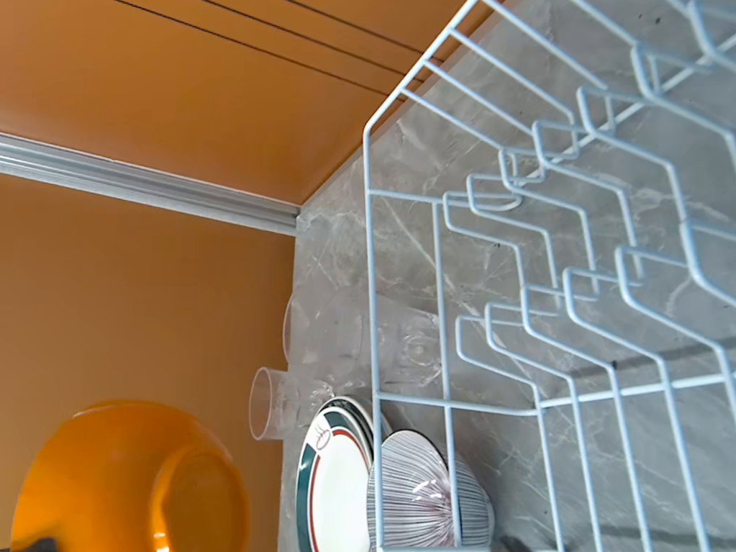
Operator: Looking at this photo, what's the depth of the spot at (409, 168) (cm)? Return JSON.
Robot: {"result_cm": 54.8}
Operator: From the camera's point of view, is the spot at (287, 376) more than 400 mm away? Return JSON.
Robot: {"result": true}
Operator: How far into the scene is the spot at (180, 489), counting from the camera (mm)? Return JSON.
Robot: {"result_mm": 188}
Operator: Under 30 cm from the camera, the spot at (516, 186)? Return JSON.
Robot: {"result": false}
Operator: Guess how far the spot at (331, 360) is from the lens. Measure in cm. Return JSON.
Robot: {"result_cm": 63.9}
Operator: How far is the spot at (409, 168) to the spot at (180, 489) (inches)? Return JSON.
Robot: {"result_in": 16.7}
